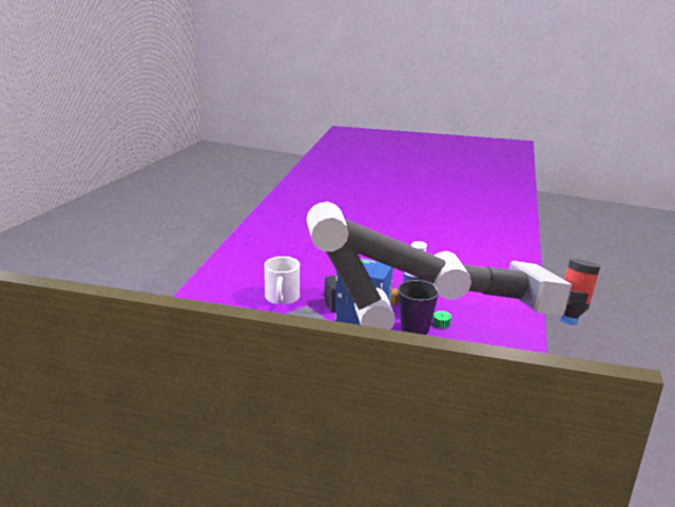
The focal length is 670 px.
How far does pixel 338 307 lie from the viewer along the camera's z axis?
1307mm

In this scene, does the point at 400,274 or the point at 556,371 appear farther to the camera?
the point at 400,274

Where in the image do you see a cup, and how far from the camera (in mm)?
(417, 310), 1335 mm

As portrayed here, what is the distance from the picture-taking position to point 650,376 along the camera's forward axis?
1.939 feet

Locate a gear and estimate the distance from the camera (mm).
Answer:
[442, 319], 1398 mm

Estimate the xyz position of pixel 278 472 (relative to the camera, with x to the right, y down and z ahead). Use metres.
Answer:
(-0.065, 0.243, 0.738)

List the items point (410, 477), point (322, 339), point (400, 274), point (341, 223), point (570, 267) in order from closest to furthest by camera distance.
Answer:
1. point (322, 339)
2. point (410, 477)
3. point (341, 223)
4. point (570, 267)
5. point (400, 274)

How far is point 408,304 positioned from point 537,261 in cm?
51.5

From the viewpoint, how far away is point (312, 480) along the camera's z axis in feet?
2.40

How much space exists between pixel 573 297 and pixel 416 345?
2.234ft

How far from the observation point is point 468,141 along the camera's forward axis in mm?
2632

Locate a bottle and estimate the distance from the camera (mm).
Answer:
(582, 283), 1229 mm

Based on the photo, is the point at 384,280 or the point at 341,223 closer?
the point at 341,223

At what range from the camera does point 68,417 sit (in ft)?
2.58

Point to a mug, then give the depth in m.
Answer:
(282,282), 1.452 m

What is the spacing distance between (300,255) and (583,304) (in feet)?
2.36

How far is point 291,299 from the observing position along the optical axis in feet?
4.85

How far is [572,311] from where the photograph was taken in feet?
4.09

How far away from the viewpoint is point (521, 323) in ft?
4.69

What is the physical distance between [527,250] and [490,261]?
126 millimetres

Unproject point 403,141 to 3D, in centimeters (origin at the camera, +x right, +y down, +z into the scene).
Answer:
(25.7, -43.9, 262.0)
